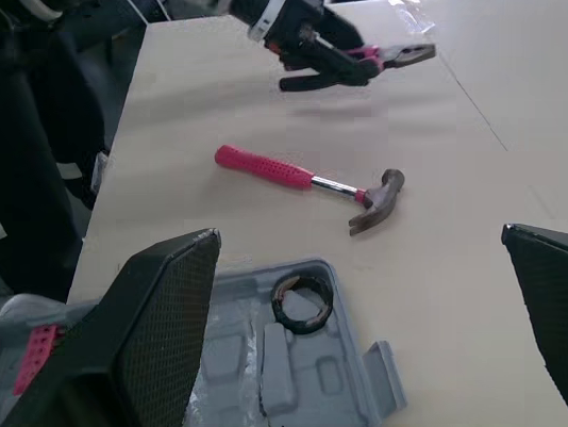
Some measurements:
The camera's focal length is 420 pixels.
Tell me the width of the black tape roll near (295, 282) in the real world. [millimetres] Approximately 42 millimetres
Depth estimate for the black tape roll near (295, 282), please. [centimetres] Approximately 30.6 centimetres
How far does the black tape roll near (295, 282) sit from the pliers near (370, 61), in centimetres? Approximately 22.8 centimetres
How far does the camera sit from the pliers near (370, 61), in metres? Approximately 0.403 metres
